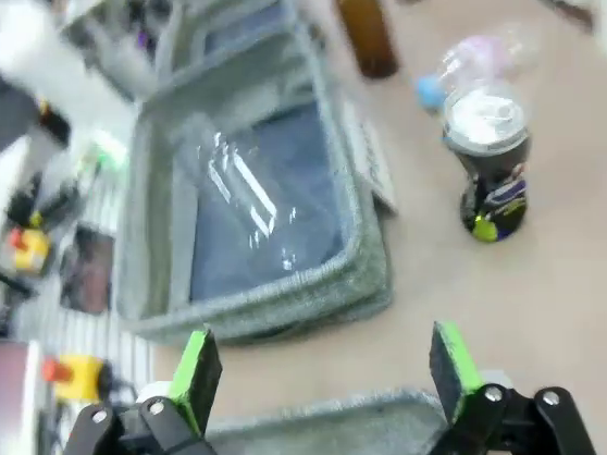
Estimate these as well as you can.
1. From where this photo was taken, how far away is point x=345, y=72?
47.5cm
2. 90cm: is point x=360, y=103 farther than that from the camera?
No
3. Give me the range from the camera to point x=362, y=241.
24.1cm
4. What depth does the camera see point x=265, y=453 at?
26.3cm
5. What's the camera's distance to point x=121, y=261?
33.2cm
6. Point x=190, y=405 to point x=360, y=103, how far?
39.7cm
7. What's the camera depth reading for point x=190, y=405?
10.3cm
